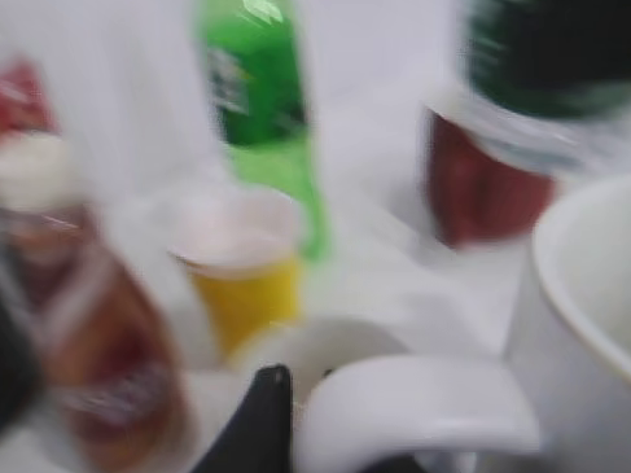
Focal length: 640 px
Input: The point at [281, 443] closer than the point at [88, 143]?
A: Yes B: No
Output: A
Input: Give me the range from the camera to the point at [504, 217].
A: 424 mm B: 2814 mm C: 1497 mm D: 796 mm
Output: A
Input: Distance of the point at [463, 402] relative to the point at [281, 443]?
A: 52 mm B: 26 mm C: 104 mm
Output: B
